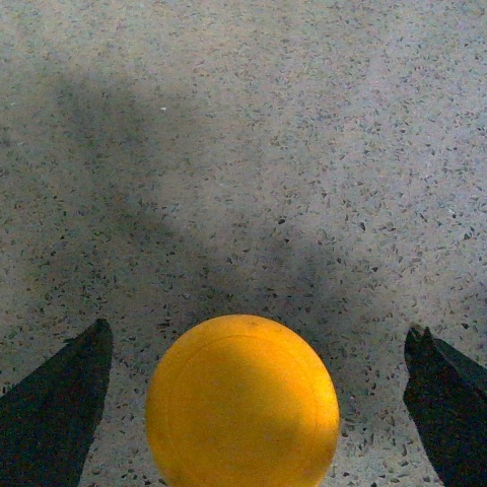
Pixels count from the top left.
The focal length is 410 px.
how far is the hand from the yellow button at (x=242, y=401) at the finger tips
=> 2.6 centimeters.
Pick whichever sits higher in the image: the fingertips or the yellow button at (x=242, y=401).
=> The fingertips.
